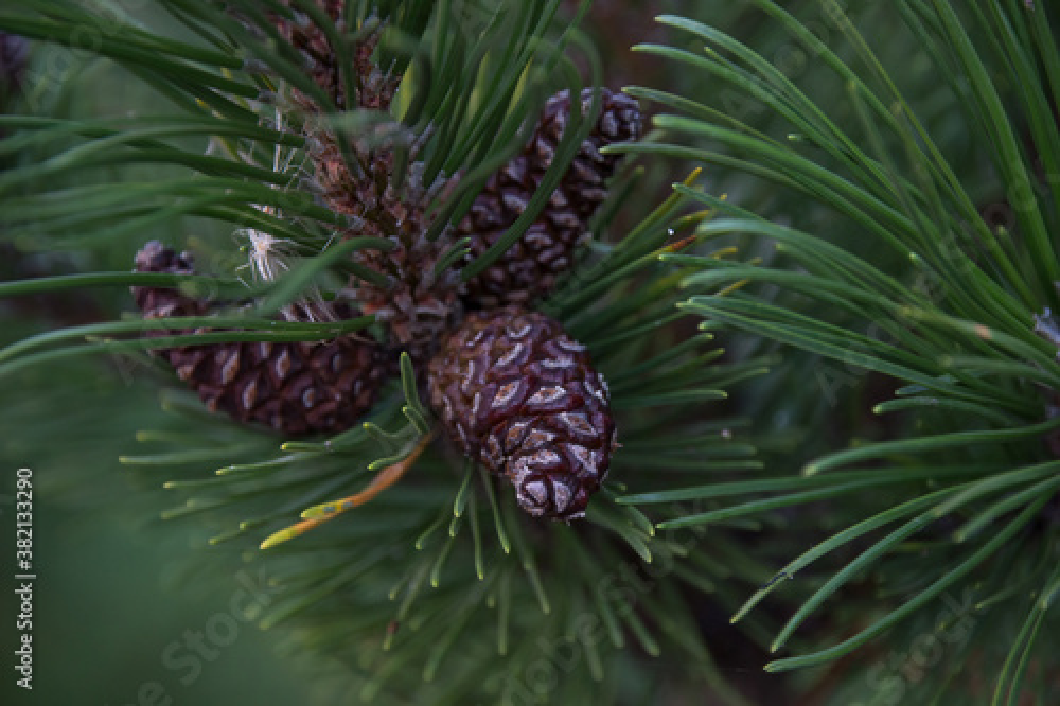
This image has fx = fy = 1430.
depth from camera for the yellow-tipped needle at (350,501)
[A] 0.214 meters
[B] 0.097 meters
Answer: [A]
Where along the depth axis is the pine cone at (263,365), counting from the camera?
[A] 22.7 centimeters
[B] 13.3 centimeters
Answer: [A]
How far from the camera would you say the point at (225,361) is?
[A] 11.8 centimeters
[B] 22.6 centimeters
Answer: [B]
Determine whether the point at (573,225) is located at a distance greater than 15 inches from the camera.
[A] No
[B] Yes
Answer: [A]
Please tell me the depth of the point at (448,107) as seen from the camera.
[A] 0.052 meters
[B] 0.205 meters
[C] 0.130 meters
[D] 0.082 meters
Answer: [B]
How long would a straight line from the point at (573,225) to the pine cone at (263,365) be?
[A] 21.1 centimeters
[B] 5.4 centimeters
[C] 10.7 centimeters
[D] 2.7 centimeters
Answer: [B]
